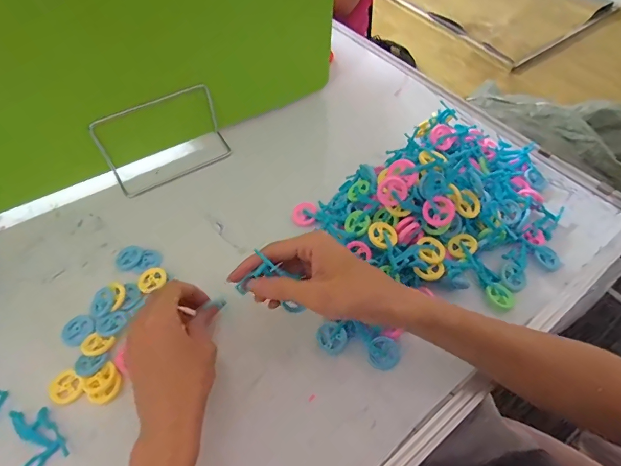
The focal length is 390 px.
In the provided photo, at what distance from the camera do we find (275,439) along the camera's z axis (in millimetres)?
355

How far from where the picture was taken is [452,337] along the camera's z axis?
0.33m

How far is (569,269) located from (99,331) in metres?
0.49

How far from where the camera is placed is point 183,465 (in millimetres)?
284

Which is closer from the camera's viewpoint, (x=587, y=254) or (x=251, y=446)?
(x=251, y=446)

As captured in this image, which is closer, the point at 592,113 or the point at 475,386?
the point at 475,386

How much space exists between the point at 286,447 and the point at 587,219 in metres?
0.42

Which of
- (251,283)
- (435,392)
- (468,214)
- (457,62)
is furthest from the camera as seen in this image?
(457,62)

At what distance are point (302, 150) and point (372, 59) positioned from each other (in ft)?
0.83

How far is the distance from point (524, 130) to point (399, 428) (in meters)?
0.86

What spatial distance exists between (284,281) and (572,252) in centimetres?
33.5

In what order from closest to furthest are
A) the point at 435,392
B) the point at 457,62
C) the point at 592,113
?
the point at 435,392, the point at 592,113, the point at 457,62

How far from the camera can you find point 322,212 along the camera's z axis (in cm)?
46.4

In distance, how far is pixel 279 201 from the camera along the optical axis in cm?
48.9

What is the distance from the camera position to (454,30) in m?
1.54

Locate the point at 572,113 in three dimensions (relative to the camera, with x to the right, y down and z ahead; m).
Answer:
(0.653, -0.299, 0.983)

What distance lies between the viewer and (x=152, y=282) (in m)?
0.42

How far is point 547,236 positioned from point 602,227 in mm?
77

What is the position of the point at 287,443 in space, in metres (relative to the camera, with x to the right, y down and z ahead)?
(-0.020, 0.183, 0.353)

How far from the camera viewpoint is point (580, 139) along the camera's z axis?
3.169 feet

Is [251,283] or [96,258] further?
[96,258]

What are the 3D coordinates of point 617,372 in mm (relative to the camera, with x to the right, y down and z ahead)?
(243, 110, 322)

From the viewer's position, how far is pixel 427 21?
5.123ft
